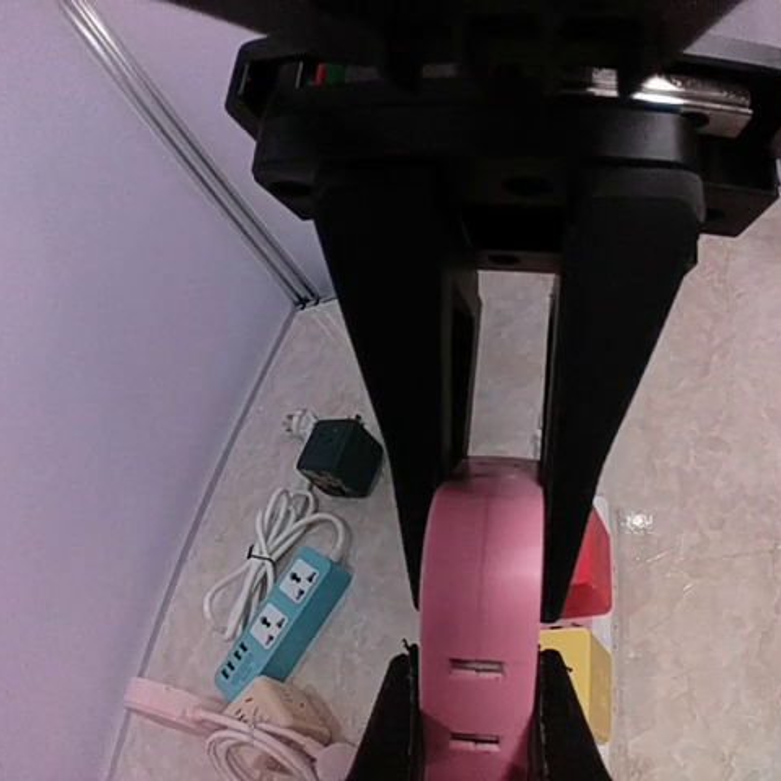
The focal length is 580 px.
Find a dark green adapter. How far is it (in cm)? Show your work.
Position in the image: (340, 458)
Endpoints: (308, 440), (379, 473)
Size in pixels = √((379 − 308)² + (473 − 440)²) = 78 px
Real size ≈ 7.6 cm
Distance from the camera = focal length × real size / size in pixels = 580 × 7.6 / 78 = 56.5 cm
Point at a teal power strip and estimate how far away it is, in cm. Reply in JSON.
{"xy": [280, 619], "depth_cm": 45.3}
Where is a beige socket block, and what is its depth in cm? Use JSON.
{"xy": [275, 711], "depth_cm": 36.3}
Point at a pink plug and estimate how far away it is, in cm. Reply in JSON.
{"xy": [487, 602], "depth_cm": 7.2}
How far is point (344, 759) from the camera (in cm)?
34.7
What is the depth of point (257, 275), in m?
0.86
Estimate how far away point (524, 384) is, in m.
0.55
